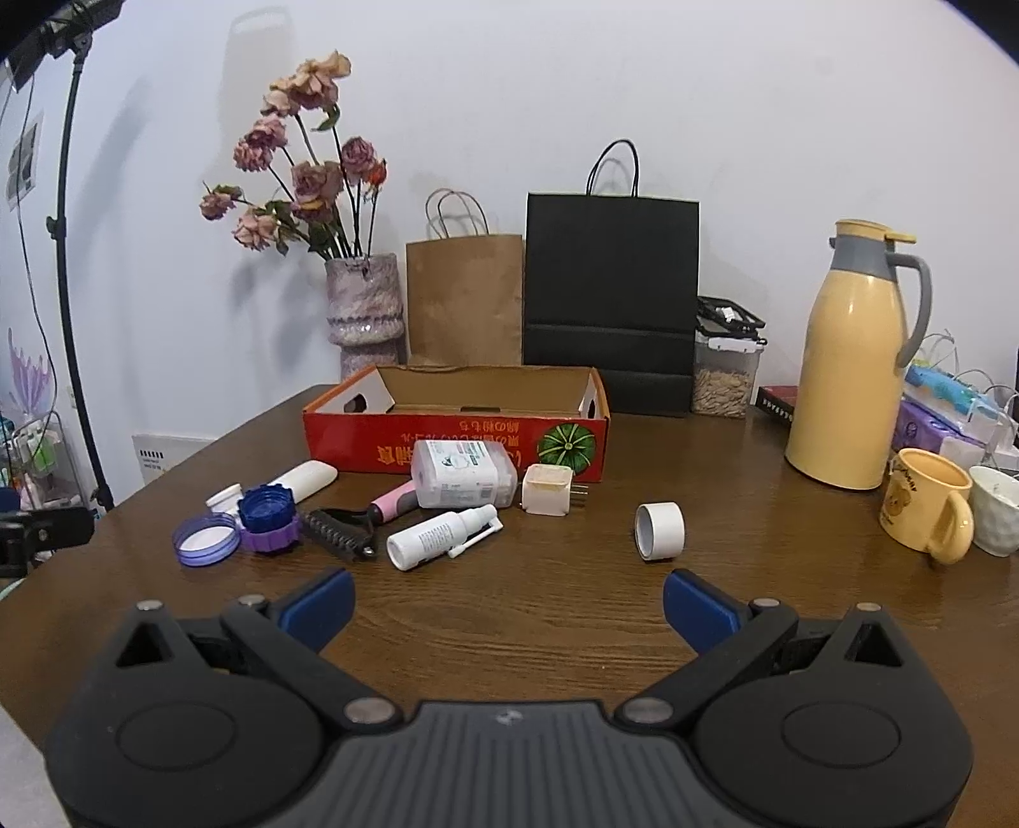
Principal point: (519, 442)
Q: Estimate the offset from the camera to the white tape roll in cm, expressed along x right, y up, z backward.
A: (11.1, -5.3, -34.0)
Q: What translation vector, in cm, points from the camera to the white spray bottle? Axes: x right, y up, z backward.
A: (-5.3, -5.9, -36.3)
Q: In the camera's frame, with x right, y up, z backward, what is the (x, y, z) position of the pink-handled black comb in cm?
A: (-13.3, -5.1, -39.4)
Q: Determine the vector, in cm, from the camera's origin to the yellow thermos, with components along x right, y up, z backward.
A: (37.7, 10.8, -41.9)
